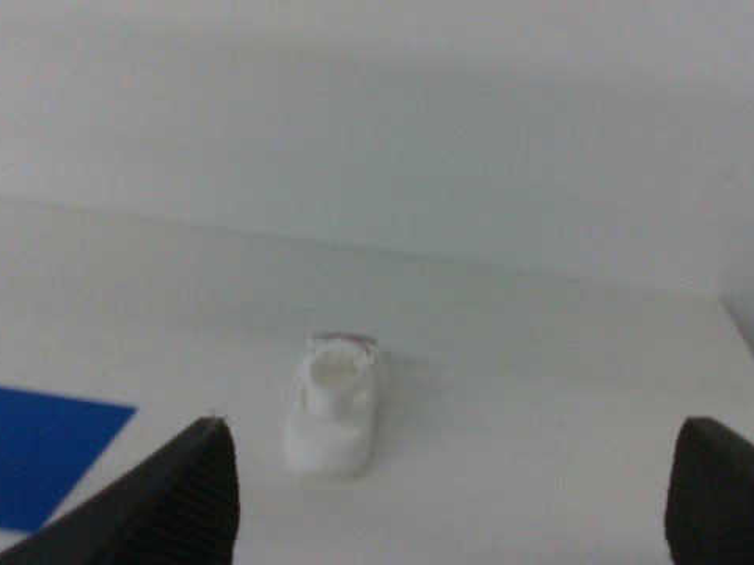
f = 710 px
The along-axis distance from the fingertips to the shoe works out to 0.227 m.
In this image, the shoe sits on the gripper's left.
